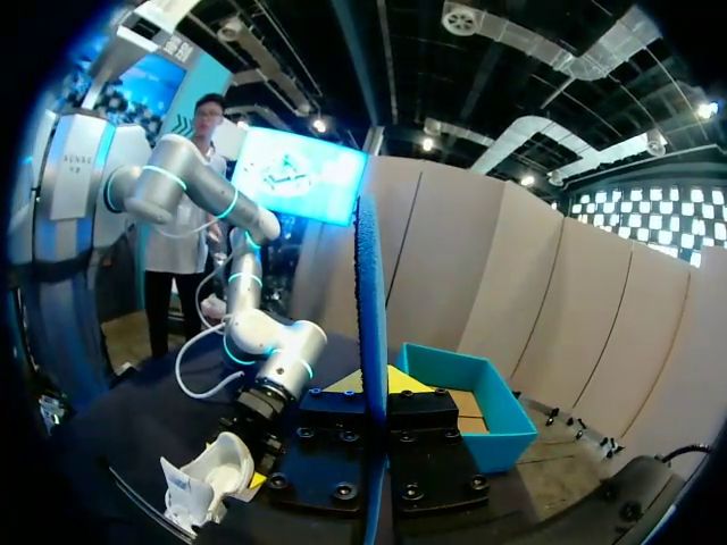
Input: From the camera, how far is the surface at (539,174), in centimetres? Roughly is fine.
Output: It's about 470 centimetres away.
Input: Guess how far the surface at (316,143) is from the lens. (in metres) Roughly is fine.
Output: Roughly 1.61 metres.
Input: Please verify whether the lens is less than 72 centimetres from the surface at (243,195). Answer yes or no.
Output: Yes.
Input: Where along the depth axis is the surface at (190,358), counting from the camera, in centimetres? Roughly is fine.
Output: 49 centimetres or so.
